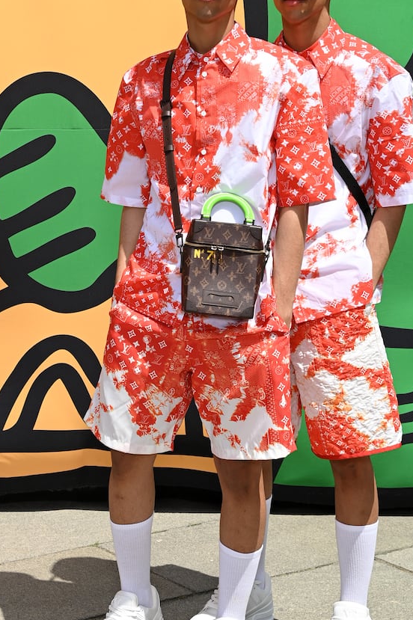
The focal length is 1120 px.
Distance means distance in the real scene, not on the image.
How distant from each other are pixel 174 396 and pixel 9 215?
1.44 m

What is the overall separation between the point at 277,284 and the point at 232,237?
0.17 metres

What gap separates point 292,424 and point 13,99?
1663 millimetres

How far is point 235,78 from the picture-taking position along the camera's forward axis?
2.38 m

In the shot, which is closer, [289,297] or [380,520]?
[289,297]

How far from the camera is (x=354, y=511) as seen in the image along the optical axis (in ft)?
8.65

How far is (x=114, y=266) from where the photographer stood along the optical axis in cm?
374

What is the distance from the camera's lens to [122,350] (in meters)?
2.48

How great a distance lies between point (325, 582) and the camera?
320 cm

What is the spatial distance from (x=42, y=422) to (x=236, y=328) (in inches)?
59.9

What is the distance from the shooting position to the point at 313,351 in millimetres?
2564

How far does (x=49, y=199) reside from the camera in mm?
3723

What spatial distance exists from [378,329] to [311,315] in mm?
182

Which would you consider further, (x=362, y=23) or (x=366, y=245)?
(x=362, y=23)

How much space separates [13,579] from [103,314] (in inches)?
37.5

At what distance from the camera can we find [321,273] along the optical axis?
8.42 ft

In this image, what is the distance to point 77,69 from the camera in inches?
145

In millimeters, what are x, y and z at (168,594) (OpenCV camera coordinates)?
(-104, 782, 3090)

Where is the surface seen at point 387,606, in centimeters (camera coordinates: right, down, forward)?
(48, 80, 303)

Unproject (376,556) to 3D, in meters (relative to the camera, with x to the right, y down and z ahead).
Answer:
(0.51, 0.74, 3.41)

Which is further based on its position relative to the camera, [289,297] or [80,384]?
[80,384]
